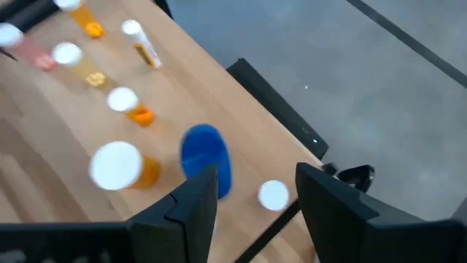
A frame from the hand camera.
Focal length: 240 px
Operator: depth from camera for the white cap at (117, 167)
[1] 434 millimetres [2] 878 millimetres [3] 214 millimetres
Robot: 3
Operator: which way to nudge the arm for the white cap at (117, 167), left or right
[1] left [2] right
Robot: 1
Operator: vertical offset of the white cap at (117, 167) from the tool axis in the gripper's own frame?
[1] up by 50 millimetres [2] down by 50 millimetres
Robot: 2
